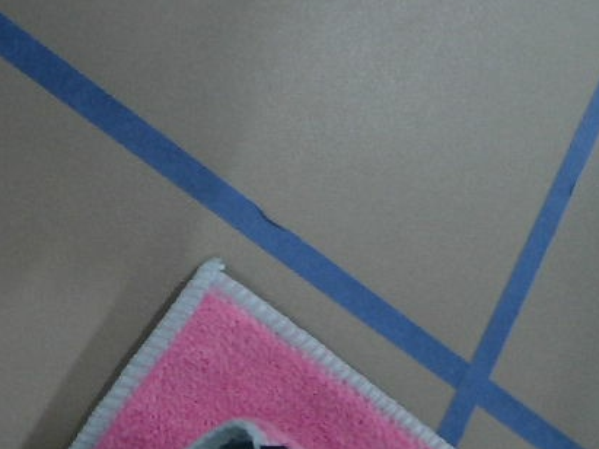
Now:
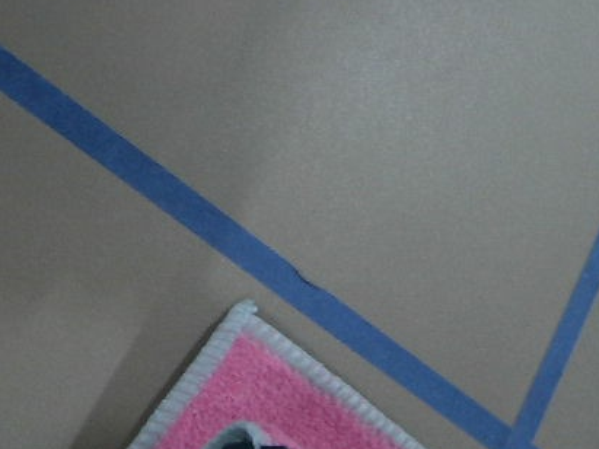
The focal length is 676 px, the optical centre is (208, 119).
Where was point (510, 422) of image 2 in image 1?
[469, 357]
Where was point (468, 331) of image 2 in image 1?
[428, 272]
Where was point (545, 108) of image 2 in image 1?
[504, 59]
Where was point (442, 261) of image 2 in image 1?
[403, 205]
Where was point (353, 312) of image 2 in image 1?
[316, 253]
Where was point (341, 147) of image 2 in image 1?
[305, 95]
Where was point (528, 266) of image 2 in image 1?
[486, 210]
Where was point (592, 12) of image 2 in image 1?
out of view
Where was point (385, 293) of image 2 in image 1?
[347, 235]
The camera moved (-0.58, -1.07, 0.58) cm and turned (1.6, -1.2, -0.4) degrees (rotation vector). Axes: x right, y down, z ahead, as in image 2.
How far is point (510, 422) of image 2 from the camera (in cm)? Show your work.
Same point in image 1: (469, 357)
Lens distortion: small
With the camera's turn undone = (469, 357) rotated by (-1.6, 1.2, 0.4) degrees = (486, 382)
Disparity in y = 382 - 422 = -40 px
Pixels from centre = 382 - 119 = 263 px
Depth = (focal length * move down - pixels from centre * move ahead) / disparity = (676 * (-1.07) - 263 * 0.58) / (-40) = (-723.32 - 152.54) / (-40) = -875.86 / (-40) = 21.9 cm
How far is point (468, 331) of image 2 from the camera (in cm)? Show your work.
Same point in image 1: (428, 272)
Lens distortion: small
With the camera's turn undone = (428, 272) rotated by (-1.6, 1.2, 0.4) degrees = (444, 295)
Disparity in y = 295 - 331 = -36 px
Pixels from centre = 295 - 119 = 176 px
Depth = (focal length * move down - pixels from centre * move ahead) / disparity = (676 * (-1.07) - 176 * 0.58) / (-36) = (-723.32 - 102.08) / (-36) = -825.4 / (-36) = 22.9 cm
